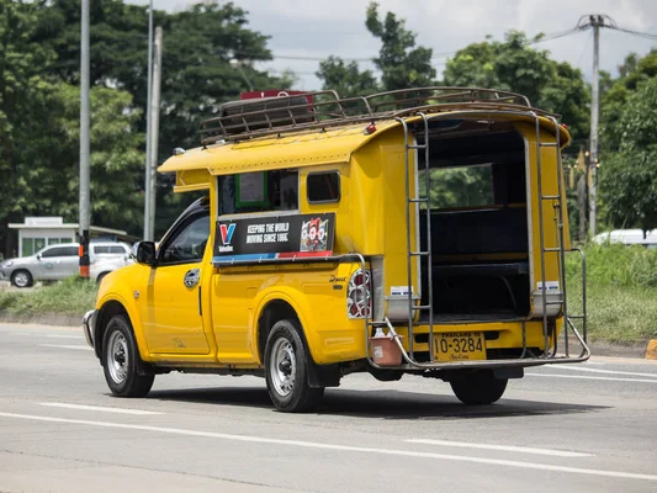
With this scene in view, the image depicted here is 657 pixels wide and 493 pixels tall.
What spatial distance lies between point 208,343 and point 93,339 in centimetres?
228

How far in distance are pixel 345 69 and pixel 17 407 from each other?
54.3 metres

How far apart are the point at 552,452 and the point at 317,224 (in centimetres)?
353

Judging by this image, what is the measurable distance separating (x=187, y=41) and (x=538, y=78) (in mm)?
22116

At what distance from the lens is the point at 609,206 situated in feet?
127

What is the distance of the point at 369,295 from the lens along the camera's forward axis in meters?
11.7

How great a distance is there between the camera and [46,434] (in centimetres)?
1082

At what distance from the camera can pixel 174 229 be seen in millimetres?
14118

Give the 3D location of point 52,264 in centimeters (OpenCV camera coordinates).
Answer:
(-1026, 66, 5299)

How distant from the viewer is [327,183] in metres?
12.1

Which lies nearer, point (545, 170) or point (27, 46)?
point (545, 170)

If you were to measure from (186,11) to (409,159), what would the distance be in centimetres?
6743

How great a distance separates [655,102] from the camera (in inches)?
1504

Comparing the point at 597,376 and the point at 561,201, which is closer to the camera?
the point at 561,201

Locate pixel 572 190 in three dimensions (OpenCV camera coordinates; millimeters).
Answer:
(10502, -2414, 61607)

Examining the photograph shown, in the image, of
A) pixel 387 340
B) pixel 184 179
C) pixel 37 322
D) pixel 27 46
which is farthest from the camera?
pixel 27 46

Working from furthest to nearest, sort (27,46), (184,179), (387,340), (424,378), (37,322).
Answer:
(27,46) → (37,322) → (424,378) → (184,179) → (387,340)

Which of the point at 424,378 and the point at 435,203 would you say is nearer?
the point at 424,378

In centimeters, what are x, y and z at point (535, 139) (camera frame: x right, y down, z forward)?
(184, -95, 1271)

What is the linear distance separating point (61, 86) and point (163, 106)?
6.59 m

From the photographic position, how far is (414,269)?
11859 mm

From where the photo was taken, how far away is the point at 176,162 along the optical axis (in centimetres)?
1406

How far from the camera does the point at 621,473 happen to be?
841 cm
